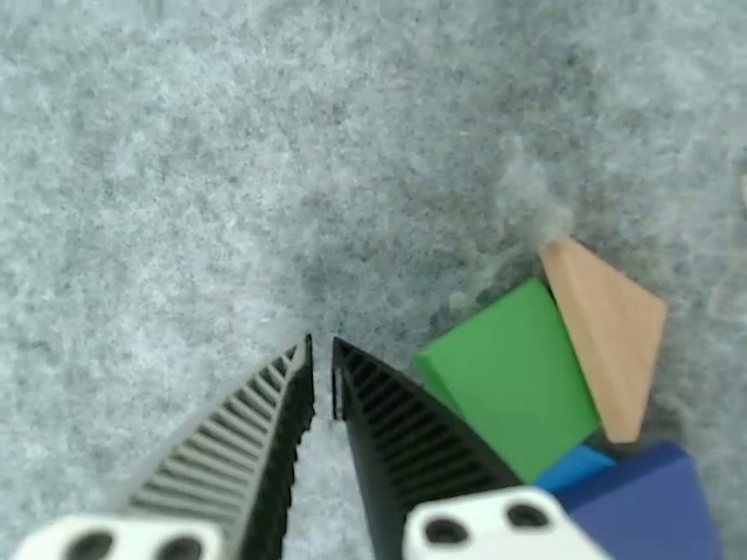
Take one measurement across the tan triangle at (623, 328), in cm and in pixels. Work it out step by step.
True span ≈ 2.0 cm
Endpoints: (575, 347), (665, 313)
Span in the image = √((665 - 575)² + (347 - 313)²) = 96 px
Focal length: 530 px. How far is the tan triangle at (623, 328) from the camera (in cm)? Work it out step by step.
Distance = focal length · true span / span in the image = 530 · 2.0 / 96 = 11.0 cm
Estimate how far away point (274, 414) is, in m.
0.09
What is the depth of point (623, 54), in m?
0.12
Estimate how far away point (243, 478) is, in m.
0.08
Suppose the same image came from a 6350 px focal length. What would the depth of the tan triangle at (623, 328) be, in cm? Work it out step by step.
Distance = focal length · true span / span in the image = 6350 · 2.0 / 96 = 132.3 cm
